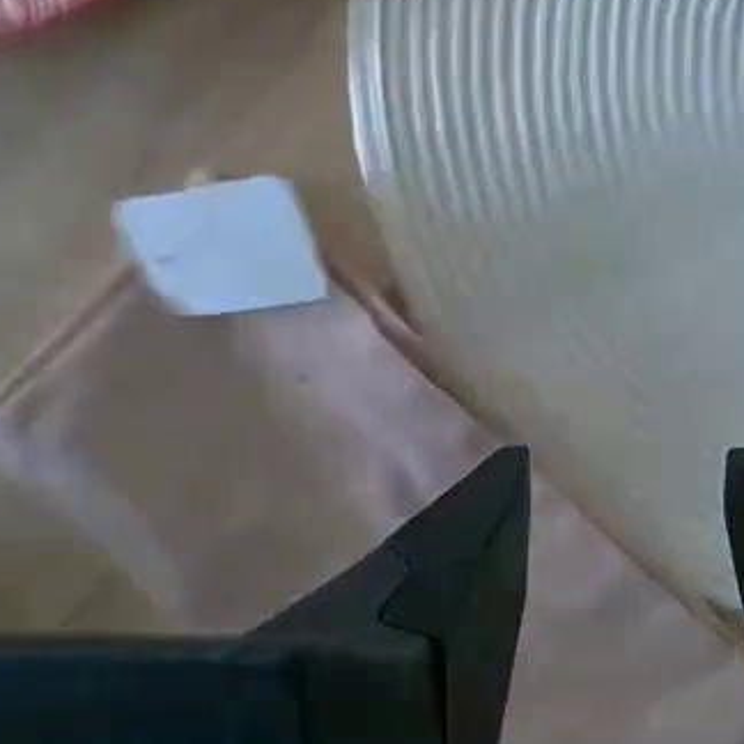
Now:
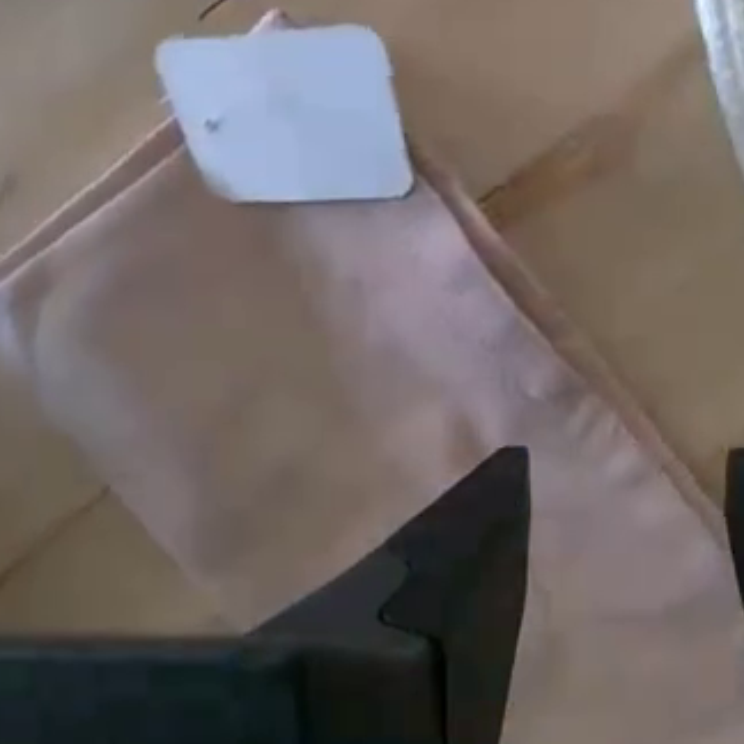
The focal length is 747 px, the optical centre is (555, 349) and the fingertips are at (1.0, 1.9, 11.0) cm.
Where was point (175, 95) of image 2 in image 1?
[137, 240]
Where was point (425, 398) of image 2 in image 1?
[365, 458]
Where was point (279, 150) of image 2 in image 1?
[220, 272]
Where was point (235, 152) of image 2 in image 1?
[187, 277]
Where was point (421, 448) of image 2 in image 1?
[368, 501]
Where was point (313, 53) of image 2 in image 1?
[238, 199]
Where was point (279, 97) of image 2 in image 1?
[213, 233]
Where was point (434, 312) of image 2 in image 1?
[361, 389]
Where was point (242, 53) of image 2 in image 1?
[184, 204]
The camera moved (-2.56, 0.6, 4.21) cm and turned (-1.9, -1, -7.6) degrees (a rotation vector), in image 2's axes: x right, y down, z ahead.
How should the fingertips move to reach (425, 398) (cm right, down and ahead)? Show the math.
In image 1: (365, 458)
Lens distortion: small
With the camera's turn undone = (365, 458) rotated by (1.9, 1, 7.6) degrees = (368, 407)
Disparity in x = 368 − 425 = -57 px
Pixels from centre = 368 − 555 = -187 px
Depth = (focal length × move right − pixels from centre × move ahead) / disparity = (747 × (-2.56) − (-187) × 4.21) / (-57) = (-1912.32 − (-787.27)) / (-57) = -1125.05 / (-57) = 19.7 cm
Right of the camera = (x − centre x) × depth / focal length = (425 − 555) × 19.7 / 747 = -3.4 cm
Down from the camera = (y − centre y) × depth / focal length = (398 − 349) × 19.7 / 747 = 1.3 cm
From the fingertips = (right, down, depth) − fingertips = (-3.4, 1.3, 19.7) − (1.0, 1.9, 11.0) = (-4.4, -0.6, 8.7) cm
Between the fingers? no
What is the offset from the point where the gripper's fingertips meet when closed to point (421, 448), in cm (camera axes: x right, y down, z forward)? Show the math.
In image 1: (368, 501)
Lens distortion: small
With the camera's turn undone = (368, 501) rotated by (1.9, 1, 7.6) degrees = (366, 450)
Disparity in x = 366 − 421 = -55 px
Pixels from centre = 366 − 555 = -189 px
Depth = (focal length × move right − pixels from centre × move ahead) / disparity = (747 × (-2.56) − (-189) × 4.21) / (-55) = (-1912.32 − (-795.69)) / (-55) = -1116.63 / (-55) = 20.3 cm
Right of the camera = (x − centre x) × depth / focal length = (421 − 555) × 20.3 / 747 = -3.6 cm
Down from the camera = (y − centre y) × depth / focal length = (448 − 349) × 20.3 / 747 = 2.7 cm
From the fingertips = (right, down, depth) − fingertips = (-3.6, 2.7, 20.3) − (1.0, 1.9, 11.0) = (-4.6, 0.8, 9.3) cm
Between the fingers? no
